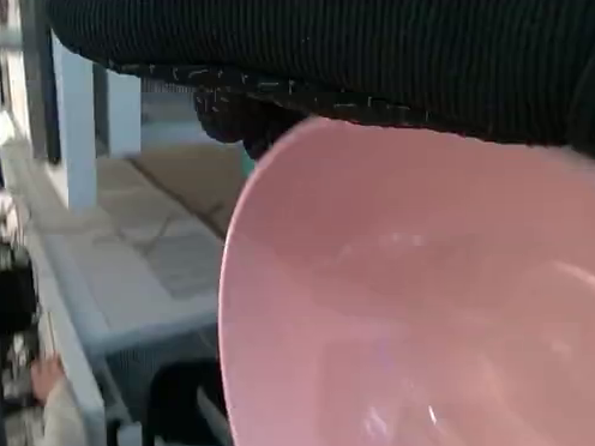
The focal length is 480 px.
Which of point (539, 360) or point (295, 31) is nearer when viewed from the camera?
point (295, 31)

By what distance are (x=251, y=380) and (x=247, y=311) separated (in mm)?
24

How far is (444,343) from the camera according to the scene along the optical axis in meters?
0.170

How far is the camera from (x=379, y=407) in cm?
17.7

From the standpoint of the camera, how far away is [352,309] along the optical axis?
170 millimetres

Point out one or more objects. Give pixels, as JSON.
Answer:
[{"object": "glove", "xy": [370, 17]}]

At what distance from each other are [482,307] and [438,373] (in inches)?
1.27

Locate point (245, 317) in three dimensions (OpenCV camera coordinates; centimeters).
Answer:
(-1.7, 3.1, 15.9)

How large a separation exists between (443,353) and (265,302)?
0.065 metres

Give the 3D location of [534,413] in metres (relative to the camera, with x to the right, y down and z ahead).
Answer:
(0.072, 0.058, 0.153)

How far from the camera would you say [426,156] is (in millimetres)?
118

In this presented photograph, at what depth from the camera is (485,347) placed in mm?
163

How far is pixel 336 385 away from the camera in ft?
0.566

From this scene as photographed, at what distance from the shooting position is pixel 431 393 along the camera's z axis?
0.575ft

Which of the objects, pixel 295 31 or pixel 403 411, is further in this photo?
pixel 403 411

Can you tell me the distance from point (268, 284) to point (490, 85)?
0.114 meters

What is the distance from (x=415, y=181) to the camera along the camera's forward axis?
12.7cm
